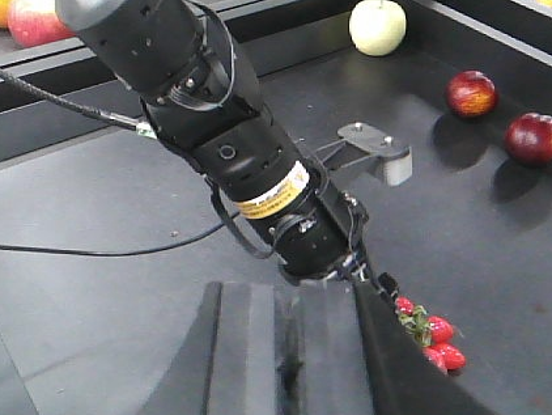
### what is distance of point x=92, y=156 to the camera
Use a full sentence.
Point x=92, y=156 lies at roughly 73.5 cm from the camera.

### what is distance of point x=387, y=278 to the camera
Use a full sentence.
Point x=387, y=278 lies at roughly 52.1 cm from the camera.

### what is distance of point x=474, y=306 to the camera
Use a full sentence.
Point x=474, y=306 lies at roughly 59.2 cm from the camera.

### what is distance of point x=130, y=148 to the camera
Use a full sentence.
Point x=130, y=148 lies at roughly 74.8 cm from the camera.

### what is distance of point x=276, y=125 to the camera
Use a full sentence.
Point x=276, y=125 lies at roughly 42.5 cm from the camera.

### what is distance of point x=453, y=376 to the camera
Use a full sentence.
Point x=453, y=376 lies at roughly 54.1 cm from the camera.

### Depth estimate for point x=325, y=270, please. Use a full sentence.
The estimated depth of point x=325, y=270 from the camera is 46.7 cm.

